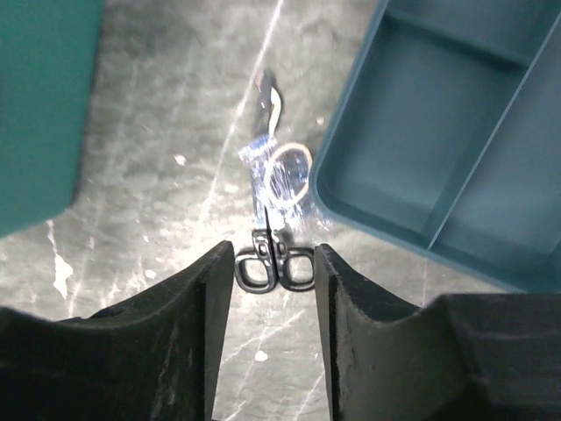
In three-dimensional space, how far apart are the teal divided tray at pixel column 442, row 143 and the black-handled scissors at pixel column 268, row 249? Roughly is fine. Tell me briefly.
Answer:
About 13 cm, straight-line.
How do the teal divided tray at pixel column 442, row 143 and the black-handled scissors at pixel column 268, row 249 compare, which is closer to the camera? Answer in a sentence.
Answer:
The teal divided tray is closer to the camera.
